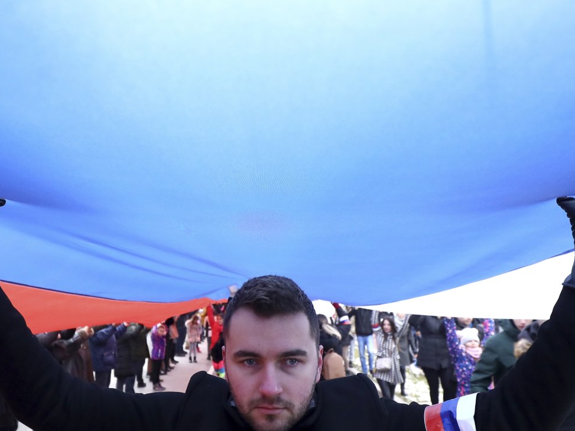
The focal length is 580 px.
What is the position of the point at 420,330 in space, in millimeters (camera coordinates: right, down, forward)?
(1881, 1631, 8323)

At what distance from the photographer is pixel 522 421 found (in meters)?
1.47

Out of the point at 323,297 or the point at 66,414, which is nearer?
the point at 66,414

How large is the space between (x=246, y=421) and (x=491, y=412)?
641mm

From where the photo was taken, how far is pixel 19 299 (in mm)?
3284

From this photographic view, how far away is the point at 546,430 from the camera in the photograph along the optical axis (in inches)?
57.8

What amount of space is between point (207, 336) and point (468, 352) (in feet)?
78.4

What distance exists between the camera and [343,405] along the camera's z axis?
5.50ft

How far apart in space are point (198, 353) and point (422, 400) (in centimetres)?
1682

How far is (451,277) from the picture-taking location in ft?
12.1

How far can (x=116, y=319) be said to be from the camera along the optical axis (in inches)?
219

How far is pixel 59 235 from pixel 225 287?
2.99 metres

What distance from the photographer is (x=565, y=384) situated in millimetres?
1428

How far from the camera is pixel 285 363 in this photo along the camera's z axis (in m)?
1.59

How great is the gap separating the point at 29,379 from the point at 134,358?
9697 millimetres

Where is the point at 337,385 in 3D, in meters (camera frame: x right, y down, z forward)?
(0.15, 0.52, 1.79)

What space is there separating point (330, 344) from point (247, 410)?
3768mm

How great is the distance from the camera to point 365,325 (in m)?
14.4

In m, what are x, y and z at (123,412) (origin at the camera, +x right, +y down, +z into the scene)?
(-0.45, 0.55, 1.60)
